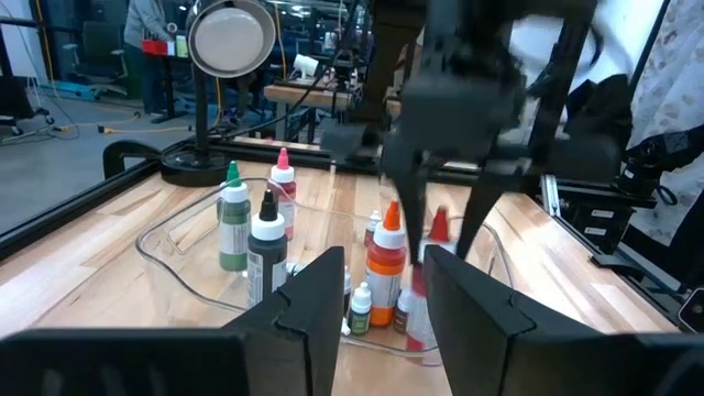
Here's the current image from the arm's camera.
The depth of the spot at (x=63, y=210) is 44.8 cm.
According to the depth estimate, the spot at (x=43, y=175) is 247.1 cm from the camera.
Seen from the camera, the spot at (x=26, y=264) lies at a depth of 36.3 cm.
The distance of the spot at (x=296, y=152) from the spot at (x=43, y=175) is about 265.4 cm.
